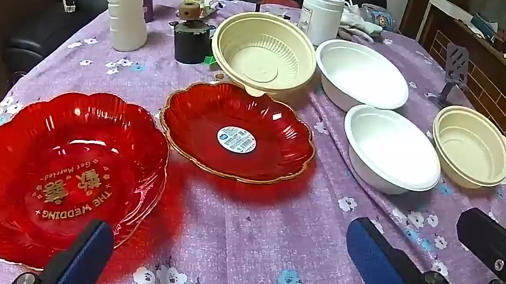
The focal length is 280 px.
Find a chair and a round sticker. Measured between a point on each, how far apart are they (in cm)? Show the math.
Chair: at (4, 24), depth ≈ 91.7 cm
Round sticker: at (238, 137), depth ≈ 30.6 cm
Difference in the image plane ≈ 122.5 cm
Depth difference = 91.7 - 30.6 = 61.1 cm
Distance = √(difference in the image plane² + depth difference²) = √(122.5² + 61.1²) = 136.9 cm
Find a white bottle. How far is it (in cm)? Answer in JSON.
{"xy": [126, 5], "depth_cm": 39.0}
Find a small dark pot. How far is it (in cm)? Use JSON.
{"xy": [193, 41], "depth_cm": 39.8}
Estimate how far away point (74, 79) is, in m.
0.357
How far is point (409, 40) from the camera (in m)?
0.621
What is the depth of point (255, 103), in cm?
33.3
